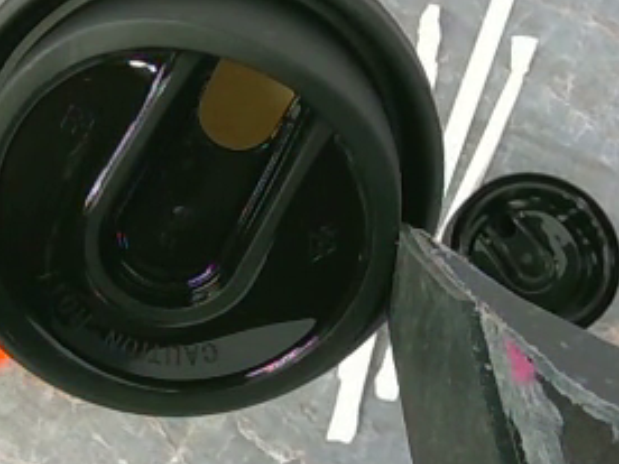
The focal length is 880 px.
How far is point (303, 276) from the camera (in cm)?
14.4
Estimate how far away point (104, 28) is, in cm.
12.9
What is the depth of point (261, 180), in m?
0.141
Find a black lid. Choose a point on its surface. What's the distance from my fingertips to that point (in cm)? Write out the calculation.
Where the fingertips would meet: at (186, 250), depth ≈ 14.9 cm
Black lid: at (532, 232), depth ≈ 48.5 cm
Forward = object depth - fingertip depth = 48.5 - 14.9 = 33.6 cm
Right of the fingertips ≈ 18.8 cm
Down from the fingertips ≈ 3.7 cm
Total distance = √(forward² + right² + down²) = √(33.6² + 18.8² + 3.7²) = 38.7 cm
